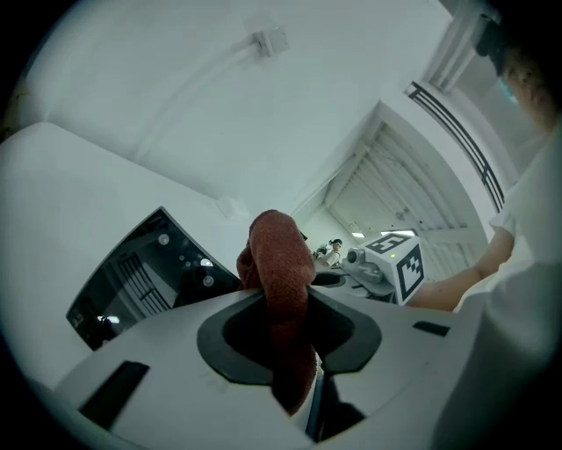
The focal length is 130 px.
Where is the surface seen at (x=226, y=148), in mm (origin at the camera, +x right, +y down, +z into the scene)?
(-210, -280, 440)

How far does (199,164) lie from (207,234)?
0.273 metres

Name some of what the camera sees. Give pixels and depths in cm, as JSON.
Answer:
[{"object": "cloth", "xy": [277, 256], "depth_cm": 9.4}]

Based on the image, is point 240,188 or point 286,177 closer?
point 240,188

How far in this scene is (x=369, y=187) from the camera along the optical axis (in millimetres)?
2632

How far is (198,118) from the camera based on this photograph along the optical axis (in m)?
0.280

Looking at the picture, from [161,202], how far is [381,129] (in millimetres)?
2343

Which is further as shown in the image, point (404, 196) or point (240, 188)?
point (404, 196)

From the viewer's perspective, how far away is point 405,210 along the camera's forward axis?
2032mm

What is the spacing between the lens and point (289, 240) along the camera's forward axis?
0.100 m

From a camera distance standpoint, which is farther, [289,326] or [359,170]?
[359,170]

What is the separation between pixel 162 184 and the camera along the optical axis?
0.902 ft

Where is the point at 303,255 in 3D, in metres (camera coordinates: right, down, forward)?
(0.015, 0.024, 0.098)

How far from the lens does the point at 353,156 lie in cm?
198.7

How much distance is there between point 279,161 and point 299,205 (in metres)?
1.327

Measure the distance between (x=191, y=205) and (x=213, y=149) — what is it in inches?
8.51

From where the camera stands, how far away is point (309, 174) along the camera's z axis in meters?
1.307

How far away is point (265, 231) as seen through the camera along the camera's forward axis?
103 mm
